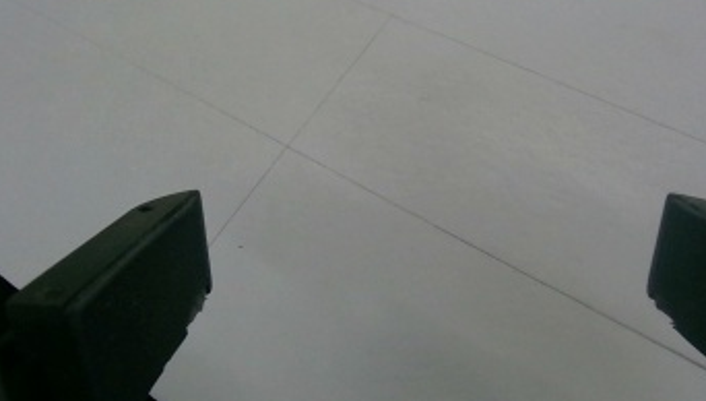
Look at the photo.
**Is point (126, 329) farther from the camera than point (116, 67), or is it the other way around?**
point (116, 67)

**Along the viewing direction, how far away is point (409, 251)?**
roughly 7.1 in

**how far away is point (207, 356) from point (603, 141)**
roughly 7.3 in

